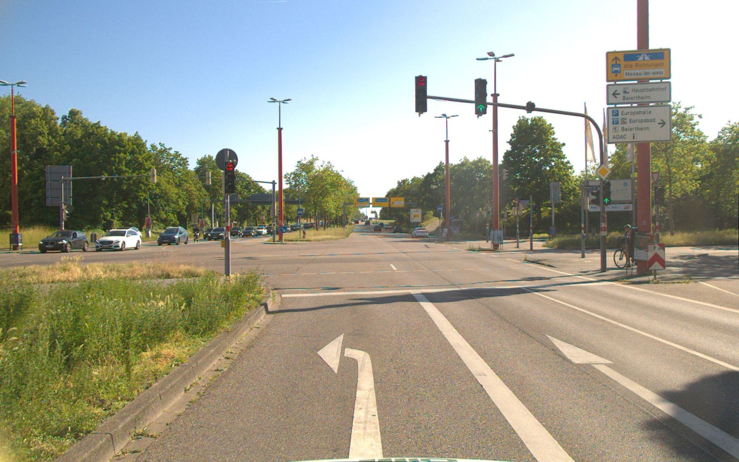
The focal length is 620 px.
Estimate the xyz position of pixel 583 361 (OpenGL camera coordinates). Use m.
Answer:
(2.43, -1.49, -7.26)

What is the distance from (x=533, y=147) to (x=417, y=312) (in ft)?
227

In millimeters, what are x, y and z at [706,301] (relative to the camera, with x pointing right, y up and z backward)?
(6965, -1495, -13098)

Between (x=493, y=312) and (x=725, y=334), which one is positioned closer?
(x=725, y=334)

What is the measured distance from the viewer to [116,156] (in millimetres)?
71204

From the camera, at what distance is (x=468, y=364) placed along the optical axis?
7.02 meters

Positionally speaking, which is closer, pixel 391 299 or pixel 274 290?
pixel 391 299

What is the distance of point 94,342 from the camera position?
6.10 meters

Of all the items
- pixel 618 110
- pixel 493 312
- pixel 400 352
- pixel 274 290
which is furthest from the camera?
pixel 618 110

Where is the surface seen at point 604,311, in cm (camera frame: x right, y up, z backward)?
(419, -148, -1141)

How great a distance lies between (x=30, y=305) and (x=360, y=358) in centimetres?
423

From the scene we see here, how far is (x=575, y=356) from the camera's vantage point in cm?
753

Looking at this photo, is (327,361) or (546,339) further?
(546,339)

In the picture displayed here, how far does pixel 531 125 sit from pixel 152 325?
248 ft

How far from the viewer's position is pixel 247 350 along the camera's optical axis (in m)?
7.83

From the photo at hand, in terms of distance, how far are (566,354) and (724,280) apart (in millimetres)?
13162

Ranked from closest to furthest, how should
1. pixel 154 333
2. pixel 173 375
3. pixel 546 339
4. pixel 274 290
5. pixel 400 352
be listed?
pixel 173 375 → pixel 154 333 → pixel 400 352 → pixel 546 339 → pixel 274 290

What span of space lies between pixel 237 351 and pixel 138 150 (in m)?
72.5

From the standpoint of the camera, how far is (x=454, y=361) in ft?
23.7

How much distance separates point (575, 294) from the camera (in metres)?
14.4

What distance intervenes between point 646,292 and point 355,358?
10.1m

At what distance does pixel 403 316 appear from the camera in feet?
34.9

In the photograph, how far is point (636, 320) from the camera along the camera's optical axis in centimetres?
1046
